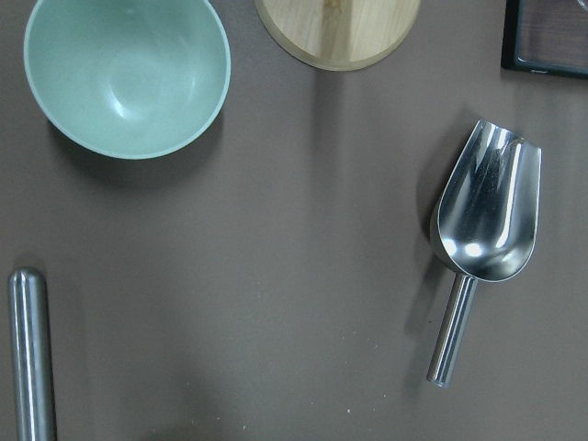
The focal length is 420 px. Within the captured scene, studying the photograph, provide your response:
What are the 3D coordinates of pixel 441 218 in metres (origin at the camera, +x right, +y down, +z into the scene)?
(0.126, -0.001, 0.365)

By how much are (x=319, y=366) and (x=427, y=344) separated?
0.107m

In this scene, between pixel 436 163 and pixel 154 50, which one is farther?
pixel 436 163

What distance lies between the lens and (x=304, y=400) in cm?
38.9

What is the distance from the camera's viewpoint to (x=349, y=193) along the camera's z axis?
15.00 inches

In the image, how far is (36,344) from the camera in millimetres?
329

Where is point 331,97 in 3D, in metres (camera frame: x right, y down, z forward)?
(0.032, -0.106, 0.372)

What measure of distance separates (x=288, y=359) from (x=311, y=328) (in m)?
0.035

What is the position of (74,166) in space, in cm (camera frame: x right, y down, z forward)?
(-17.6, -4.2, 34.0)

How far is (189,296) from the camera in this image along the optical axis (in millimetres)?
364

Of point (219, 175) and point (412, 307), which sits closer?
point (219, 175)

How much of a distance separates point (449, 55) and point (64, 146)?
341mm

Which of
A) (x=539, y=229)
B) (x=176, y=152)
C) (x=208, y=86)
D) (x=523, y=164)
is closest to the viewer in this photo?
(x=208, y=86)

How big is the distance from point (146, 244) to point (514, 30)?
37.8 centimetres

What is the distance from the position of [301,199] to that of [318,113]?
0.252 ft

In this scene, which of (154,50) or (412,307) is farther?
(412,307)

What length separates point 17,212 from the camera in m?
0.335

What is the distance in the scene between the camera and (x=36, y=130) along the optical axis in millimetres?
333

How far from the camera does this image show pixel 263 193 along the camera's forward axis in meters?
0.368

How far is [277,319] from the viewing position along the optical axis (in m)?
0.379

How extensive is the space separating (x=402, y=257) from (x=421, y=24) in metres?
0.212

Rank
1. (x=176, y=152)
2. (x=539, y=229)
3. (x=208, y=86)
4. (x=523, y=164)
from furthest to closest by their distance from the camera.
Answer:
(x=539, y=229) → (x=523, y=164) → (x=176, y=152) → (x=208, y=86)

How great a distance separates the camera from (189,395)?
0.370 meters
